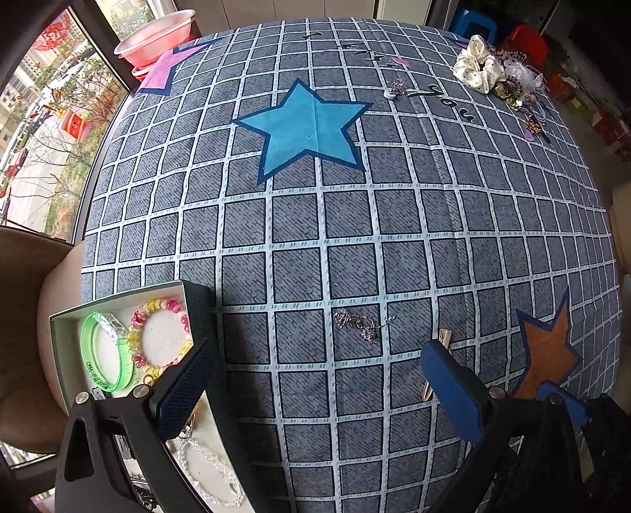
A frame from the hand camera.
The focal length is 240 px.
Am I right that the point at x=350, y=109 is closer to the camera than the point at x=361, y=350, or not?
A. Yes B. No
B
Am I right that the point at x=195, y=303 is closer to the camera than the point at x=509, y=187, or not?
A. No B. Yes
B
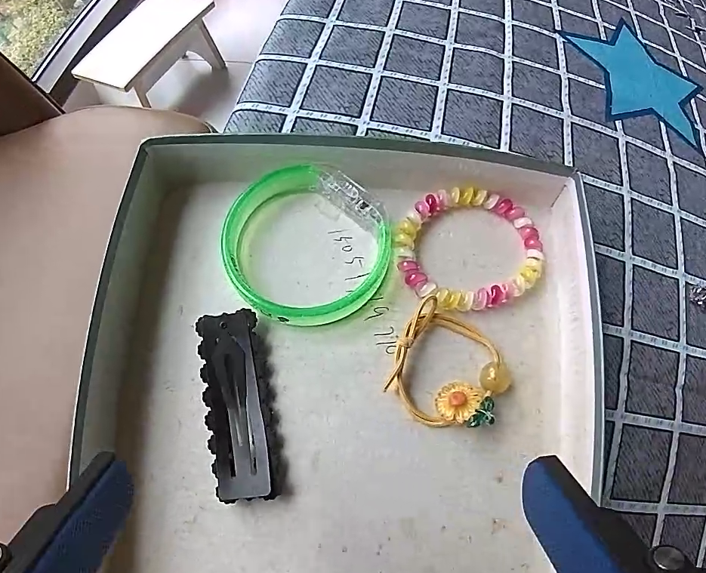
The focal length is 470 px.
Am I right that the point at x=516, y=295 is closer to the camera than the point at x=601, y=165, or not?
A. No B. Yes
B
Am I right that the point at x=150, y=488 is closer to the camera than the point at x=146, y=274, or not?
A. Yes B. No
A
